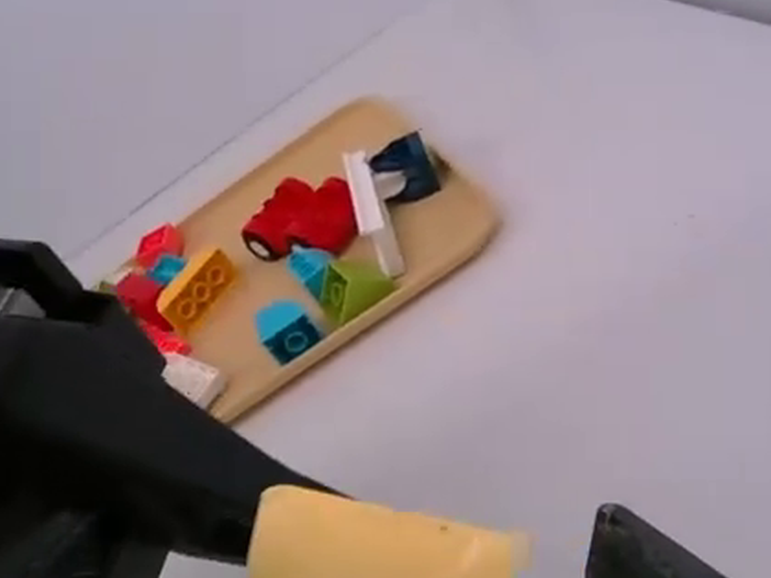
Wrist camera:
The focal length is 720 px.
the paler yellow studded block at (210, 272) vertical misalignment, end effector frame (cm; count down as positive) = 14.5
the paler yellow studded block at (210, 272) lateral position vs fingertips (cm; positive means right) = -9.3
